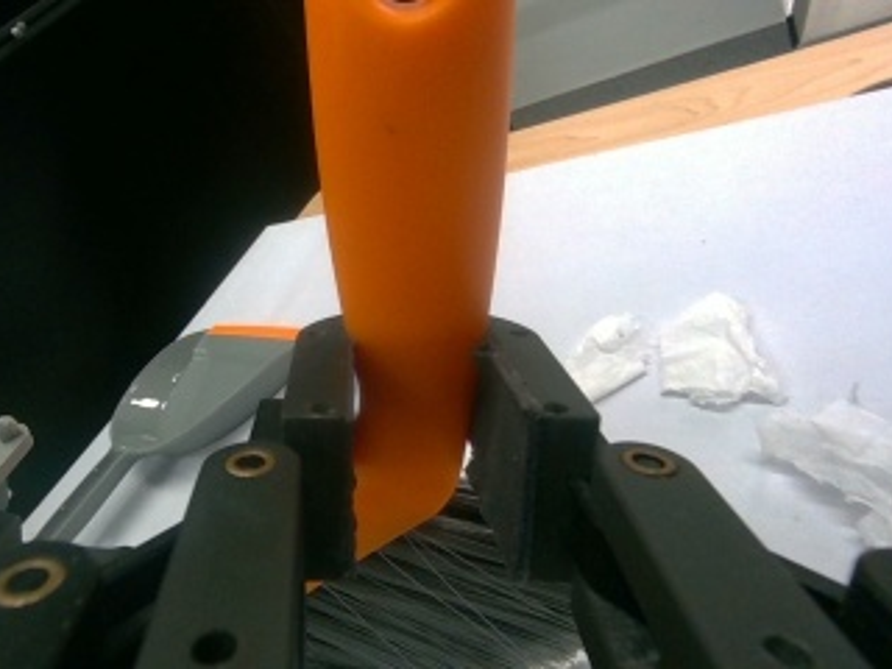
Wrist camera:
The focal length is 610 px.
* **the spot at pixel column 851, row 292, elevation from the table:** 0.0 inches
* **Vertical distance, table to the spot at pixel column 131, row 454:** 0.7 inches
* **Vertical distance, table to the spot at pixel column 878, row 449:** 0.7 inches
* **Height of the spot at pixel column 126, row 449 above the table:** 0.9 inches
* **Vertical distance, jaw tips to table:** 5.9 inches
